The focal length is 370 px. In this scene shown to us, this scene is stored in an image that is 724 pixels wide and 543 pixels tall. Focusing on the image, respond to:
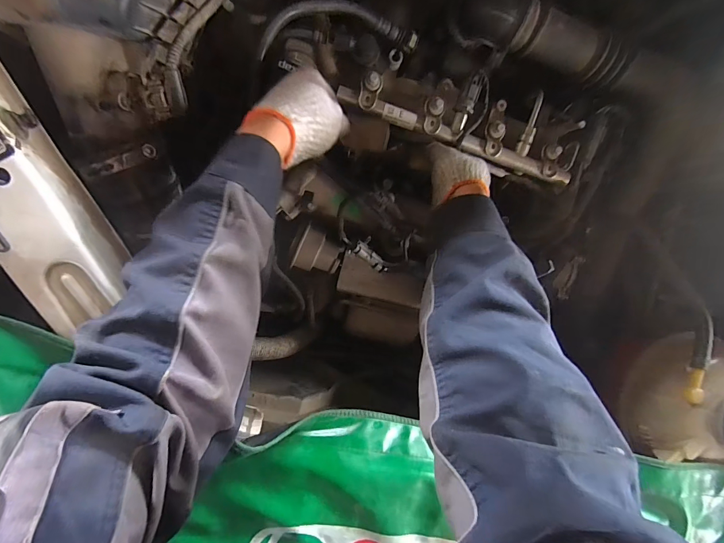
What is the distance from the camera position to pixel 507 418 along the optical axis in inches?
9.51

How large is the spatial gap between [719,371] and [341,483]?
0.48 m

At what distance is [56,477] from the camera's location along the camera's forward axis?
6.95 inches

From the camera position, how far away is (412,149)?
1.555 feet

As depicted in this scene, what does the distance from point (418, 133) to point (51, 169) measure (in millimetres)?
375

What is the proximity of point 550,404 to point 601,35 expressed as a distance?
0.45 meters

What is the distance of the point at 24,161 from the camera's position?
0.27 metres

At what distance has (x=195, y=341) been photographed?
0.26 m

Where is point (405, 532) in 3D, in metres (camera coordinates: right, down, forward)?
(0.045, 0.274, 0.380)

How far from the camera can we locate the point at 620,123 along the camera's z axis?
480 millimetres

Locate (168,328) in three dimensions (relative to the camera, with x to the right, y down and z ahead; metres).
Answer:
(-0.136, 0.040, 0.254)

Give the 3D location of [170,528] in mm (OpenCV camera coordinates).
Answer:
(-142, 190, 264)

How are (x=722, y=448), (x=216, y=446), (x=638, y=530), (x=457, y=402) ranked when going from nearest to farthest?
(x=638, y=530) < (x=457, y=402) < (x=216, y=446) < (x=722, y=448)

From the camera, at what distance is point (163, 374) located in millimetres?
234

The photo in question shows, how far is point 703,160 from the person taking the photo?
20.54 inches

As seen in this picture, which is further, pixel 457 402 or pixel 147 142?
pixel 147 142

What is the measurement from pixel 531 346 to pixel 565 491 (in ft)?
0.33

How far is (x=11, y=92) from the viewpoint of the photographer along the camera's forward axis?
0.940 ft

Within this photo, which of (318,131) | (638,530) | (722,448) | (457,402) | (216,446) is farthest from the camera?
(722,448)

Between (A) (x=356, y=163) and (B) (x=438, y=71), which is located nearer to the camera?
(A) (x=356, y=163)

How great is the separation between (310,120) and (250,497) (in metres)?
0.37

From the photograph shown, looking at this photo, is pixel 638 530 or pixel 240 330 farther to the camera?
pixel 240 330

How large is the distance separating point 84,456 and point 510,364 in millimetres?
268
